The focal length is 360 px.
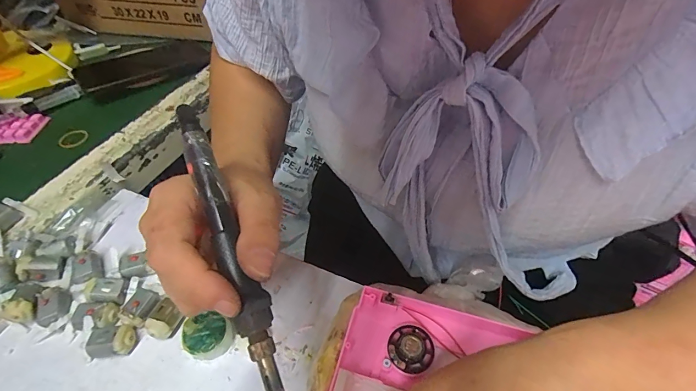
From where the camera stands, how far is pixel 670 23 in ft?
0.504

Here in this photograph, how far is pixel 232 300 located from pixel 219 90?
25.9 cm

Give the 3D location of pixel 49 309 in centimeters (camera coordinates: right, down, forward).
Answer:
(-22.3, 8.5, 27.2)

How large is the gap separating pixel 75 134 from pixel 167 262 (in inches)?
14.52

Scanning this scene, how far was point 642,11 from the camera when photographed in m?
0.152

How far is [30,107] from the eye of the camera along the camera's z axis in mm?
444

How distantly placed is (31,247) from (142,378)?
0.513 feet

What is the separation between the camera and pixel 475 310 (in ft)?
0.804

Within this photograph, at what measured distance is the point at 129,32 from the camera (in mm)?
600

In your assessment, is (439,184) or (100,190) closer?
(439,184)

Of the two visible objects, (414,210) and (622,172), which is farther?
(414,210)

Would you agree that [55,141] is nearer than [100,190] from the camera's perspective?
No

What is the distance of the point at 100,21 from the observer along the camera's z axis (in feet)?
1.927

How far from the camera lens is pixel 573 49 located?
0.172 m

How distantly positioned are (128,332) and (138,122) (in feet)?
0.851

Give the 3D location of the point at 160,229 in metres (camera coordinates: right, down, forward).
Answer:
(-0.090, 0.016, 0.174)

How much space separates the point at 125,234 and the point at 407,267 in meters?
0.261

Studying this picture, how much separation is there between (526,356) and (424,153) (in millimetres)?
115

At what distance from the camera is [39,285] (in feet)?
0.943

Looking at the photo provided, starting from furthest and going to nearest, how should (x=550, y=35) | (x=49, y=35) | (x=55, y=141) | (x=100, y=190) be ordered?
(x=49, y=35)
(x=55, y=141)
(x=100, y=190)
(x=550, y=35)

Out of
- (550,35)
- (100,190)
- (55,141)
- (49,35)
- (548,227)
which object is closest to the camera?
(550,35)

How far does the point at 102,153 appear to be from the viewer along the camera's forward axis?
39.0 centimetres

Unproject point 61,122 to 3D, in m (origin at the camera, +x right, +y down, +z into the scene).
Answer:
(-0.352, -0.090, 0.448)
